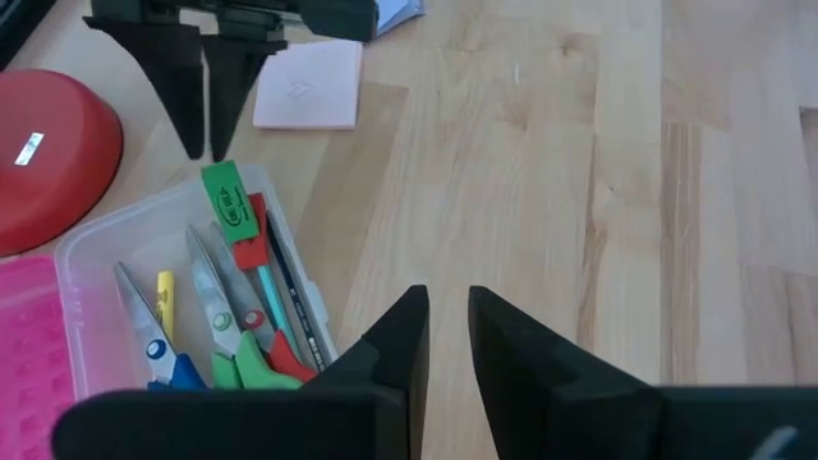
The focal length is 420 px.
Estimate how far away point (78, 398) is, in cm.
21.0
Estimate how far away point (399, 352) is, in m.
0.070
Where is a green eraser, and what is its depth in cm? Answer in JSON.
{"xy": [220, 174], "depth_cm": 25.5}
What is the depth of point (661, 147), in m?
0.289
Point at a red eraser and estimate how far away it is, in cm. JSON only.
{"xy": [251, 253], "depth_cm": 25.6}
